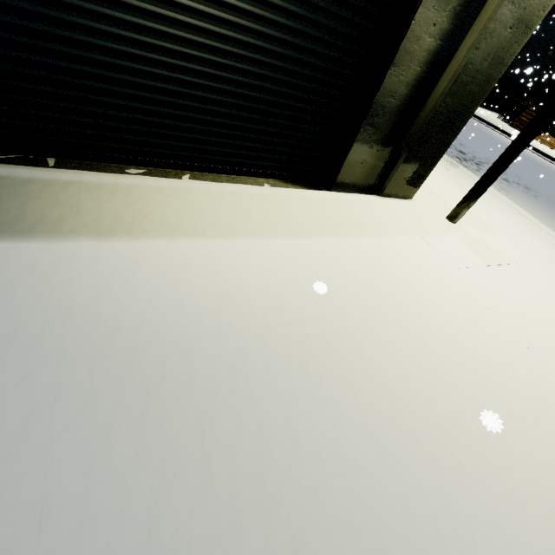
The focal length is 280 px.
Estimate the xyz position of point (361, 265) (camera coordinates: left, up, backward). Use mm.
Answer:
(-1128, 158, -3740)

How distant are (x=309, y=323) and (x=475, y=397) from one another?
1829mm

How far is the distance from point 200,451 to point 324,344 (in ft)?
4.55

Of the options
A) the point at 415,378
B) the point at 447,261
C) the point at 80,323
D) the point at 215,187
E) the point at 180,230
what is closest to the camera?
the point at 80,323

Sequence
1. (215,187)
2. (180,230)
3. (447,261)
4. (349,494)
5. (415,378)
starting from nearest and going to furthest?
(349,494)
(415,378)
(180,230)
(215,187)
(447,261)

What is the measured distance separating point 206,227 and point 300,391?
6.94 ft

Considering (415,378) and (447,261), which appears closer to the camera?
(415,378)

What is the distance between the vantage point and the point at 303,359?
2.50 m

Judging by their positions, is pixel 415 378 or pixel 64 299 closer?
pixel 64 299

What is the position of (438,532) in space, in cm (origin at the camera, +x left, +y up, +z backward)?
(-110, -175, -190)

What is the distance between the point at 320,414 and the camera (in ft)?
7.25

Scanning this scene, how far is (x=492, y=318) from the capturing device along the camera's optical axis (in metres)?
3.81

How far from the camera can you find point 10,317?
2.01 meters

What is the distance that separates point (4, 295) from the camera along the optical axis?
2115 mm

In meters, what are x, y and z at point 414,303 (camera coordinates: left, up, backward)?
(-1.74, -0.33, -3.51)

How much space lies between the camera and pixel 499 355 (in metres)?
3.34

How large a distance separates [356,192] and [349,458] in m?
4.66

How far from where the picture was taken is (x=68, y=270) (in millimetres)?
2400

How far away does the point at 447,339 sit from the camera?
10.6 feet

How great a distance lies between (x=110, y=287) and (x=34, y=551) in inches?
65.6

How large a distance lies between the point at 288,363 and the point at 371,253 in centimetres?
229

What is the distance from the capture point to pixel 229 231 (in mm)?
3391

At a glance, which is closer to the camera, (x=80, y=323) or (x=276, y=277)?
(x=80, y=323)
